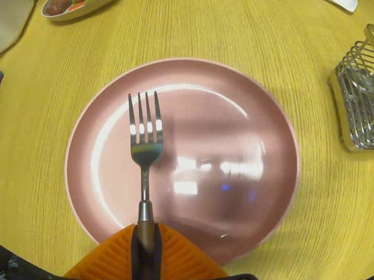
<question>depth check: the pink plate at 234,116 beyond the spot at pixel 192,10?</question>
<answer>nope</answer>
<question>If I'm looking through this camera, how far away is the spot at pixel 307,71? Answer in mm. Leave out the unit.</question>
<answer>199</answer>
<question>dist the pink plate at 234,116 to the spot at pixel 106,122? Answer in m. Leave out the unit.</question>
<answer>0.122</answer>
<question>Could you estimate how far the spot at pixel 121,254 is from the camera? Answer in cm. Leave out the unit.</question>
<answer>9.6</answer>
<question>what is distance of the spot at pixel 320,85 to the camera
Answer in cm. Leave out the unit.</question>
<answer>19.3</answer>
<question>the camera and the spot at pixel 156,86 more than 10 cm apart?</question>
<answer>yep</answer>
